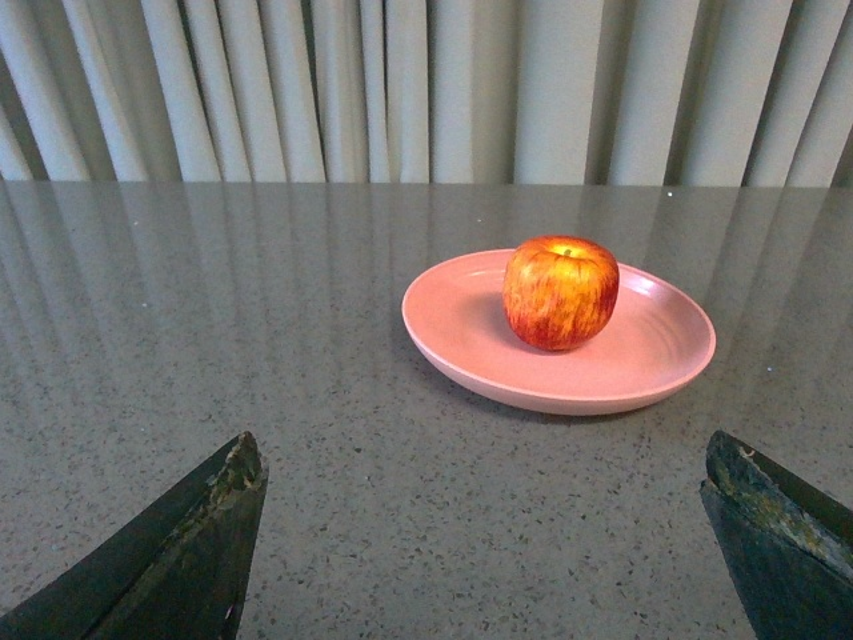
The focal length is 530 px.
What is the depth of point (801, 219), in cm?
60.4
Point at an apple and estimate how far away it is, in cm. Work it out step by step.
Location: (561, 279)
Opposite edges: (503, 292), (617, 292)
Span in pixels = 617 − 503 = 114 px
Real span ≈ 6.7 cm
Depth = focal length × real span / span in pixels = 530 × 6.7 / 114 = 31.1 cm
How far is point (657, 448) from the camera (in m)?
0.268
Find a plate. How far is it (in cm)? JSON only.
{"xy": [656, 343], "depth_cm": 34.2}
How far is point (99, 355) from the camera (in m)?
0.343
